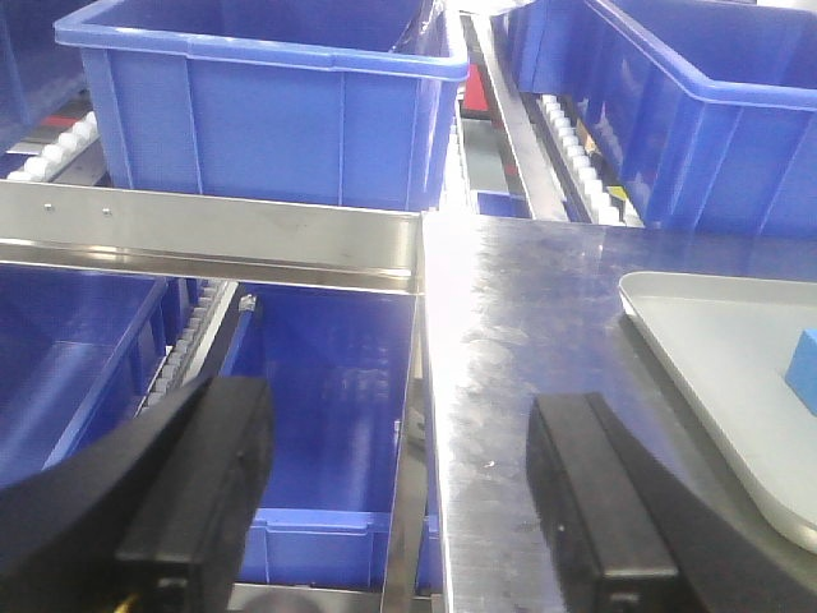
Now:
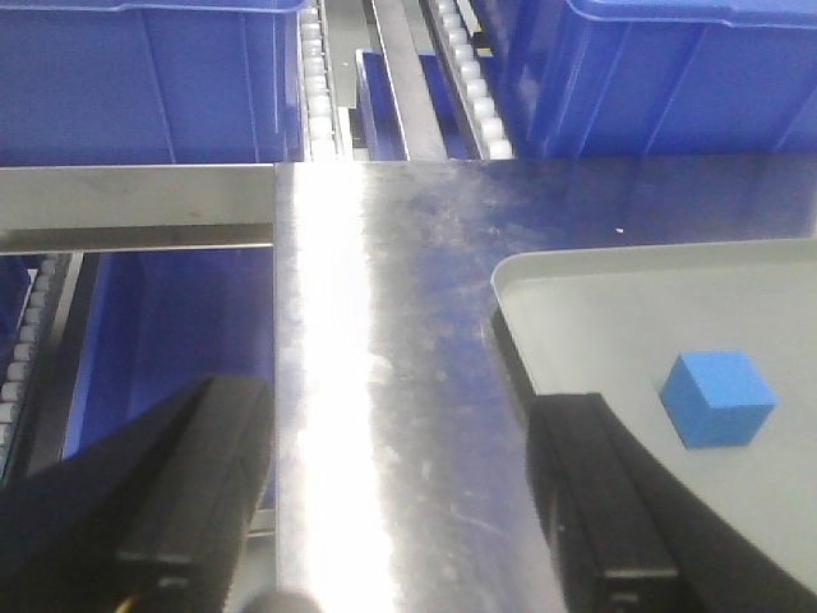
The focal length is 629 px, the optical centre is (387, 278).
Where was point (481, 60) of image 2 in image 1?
[597, 171]
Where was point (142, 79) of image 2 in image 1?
[331, 131]
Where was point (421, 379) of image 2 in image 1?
[555, 347]
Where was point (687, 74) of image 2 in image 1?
[794, 158]
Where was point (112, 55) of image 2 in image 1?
[314, 109]
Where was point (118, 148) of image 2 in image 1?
[299, 189]
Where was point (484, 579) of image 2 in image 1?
hidden
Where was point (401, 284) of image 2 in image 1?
[533, 289]
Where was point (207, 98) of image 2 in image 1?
[377, 151]
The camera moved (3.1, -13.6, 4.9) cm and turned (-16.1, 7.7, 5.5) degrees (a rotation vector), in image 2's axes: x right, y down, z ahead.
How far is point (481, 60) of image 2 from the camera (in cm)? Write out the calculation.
Same point in image 1: (597, 171)
Lens distortion: small
Without the rotation = (597, 171) rotated by (16.1, -7.7, -5.5) degrees = (501, -35)
Shift in y = -35 - 60 = -95 px
Pixels from centre = -35 - 278 = -313 px
Depth = (focal length · move down - pixels from centre · move ahead) / shift = (629 · (-13.6) - (-313) · 4.9) / (-95) = (-8554.4 - (-1533.7)) / (-95) = -7020.7 / (-95) = 73.9 cm
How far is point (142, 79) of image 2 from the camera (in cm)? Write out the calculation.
Same point in image 1: (331, 131)
Lens distortion: small
Without the rotation = (331, 131) rotated by (16.1, -7.7, -5.5) degrees = (207, -69)
Shift in y = -69 - 79 = -148 px
Pixels from centre = -69 - 278 = -347 px
Depth = (focal length · move down - pixels from centre · move ahead) / shift = (629 · (-13.6) - (-347) · 4.9) / (-148) = (-8554.4 - (-1700.3)) / (-148) = -6854.1 / (-148) = 46.3 cm
